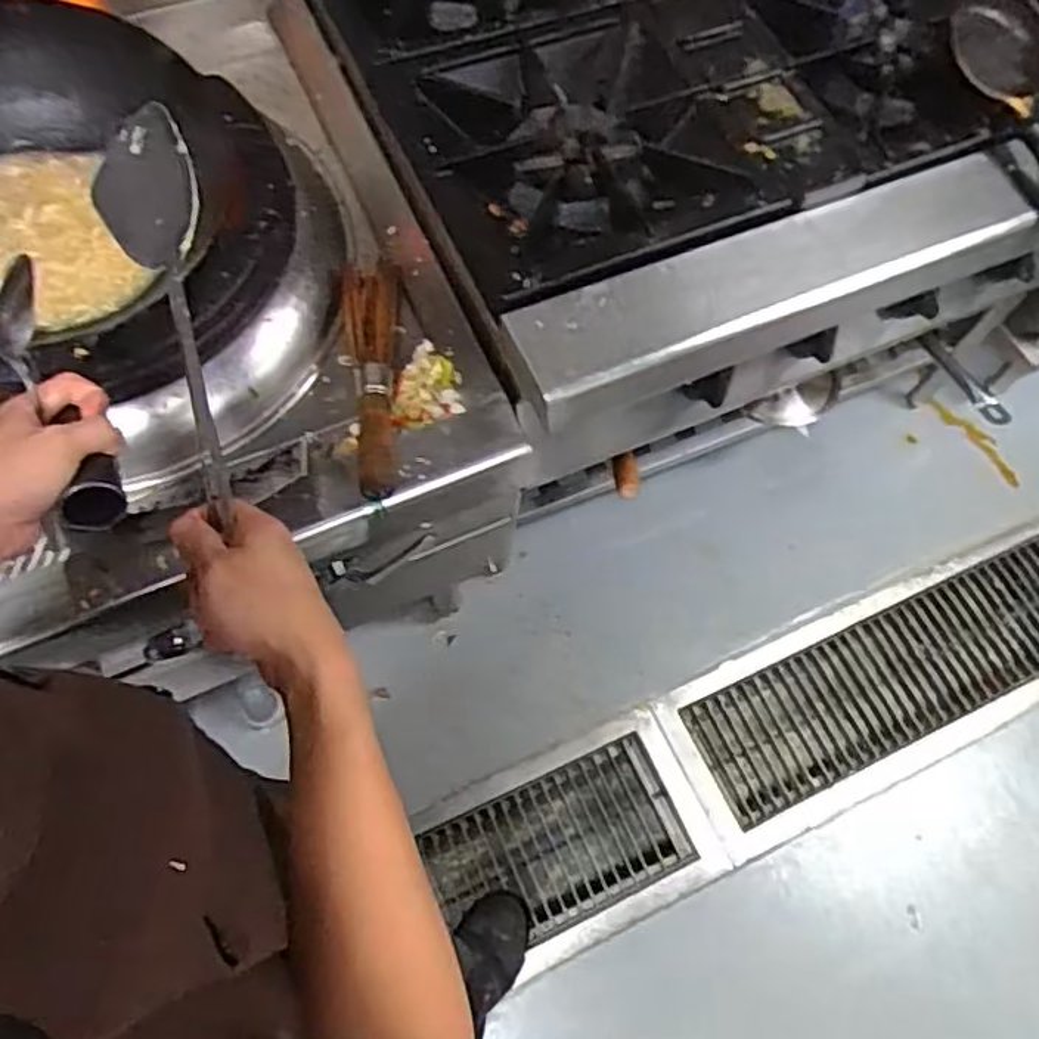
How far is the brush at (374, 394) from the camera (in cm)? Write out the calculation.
Edges: (380, 258), (379, 501)
True size across the line of sight: about 22.9 cm
Size in pixels = sqrt((380 - 379)^2 + (501 - 258)^2) = 243 px
Focal length: about 840 px
Depth = focal length * true size / size in pixels = 840 * 22.9 / 243 = 79.2 cm
